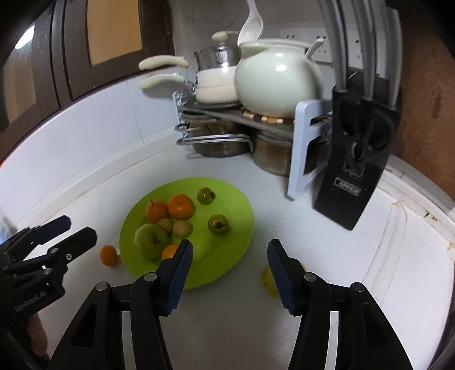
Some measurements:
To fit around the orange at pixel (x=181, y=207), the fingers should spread 1.6 inches.
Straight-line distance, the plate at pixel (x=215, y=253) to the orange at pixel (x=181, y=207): 3.5 inches.
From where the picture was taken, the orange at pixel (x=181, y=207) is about 10.2 inches away.
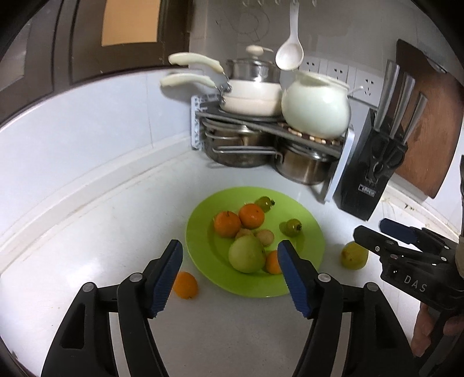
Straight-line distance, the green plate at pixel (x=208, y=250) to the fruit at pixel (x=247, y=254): 2.5 inches.
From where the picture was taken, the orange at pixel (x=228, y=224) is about 10.2 inches away.
